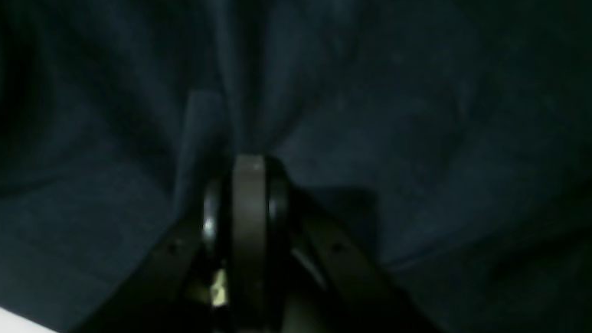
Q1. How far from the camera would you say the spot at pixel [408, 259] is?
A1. 14.7 cm

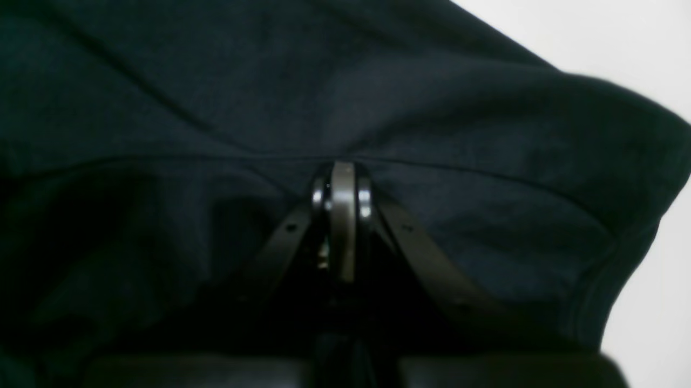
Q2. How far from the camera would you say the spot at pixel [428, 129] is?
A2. 14.3 cm

